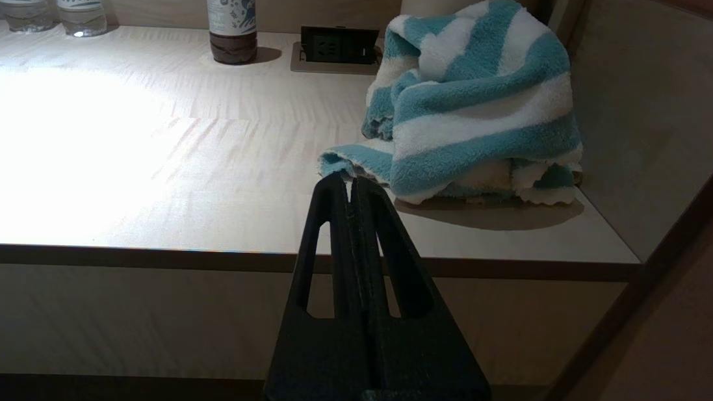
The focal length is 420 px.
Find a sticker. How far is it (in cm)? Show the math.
Pixel: (231, 6)
Edges: (208, 12), (255, 12)
Size in the image = 255 − 208 = 47 px
Physical size ≈ 6.0 cm
Distance = focal length × physical size / size in the image = 420 × 6.0 / 47 = 53.6 cm
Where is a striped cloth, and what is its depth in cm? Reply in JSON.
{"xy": [471, 133], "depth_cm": 30.1}
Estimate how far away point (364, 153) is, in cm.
37.3
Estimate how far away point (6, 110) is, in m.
0.442
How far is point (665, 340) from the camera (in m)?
0.309
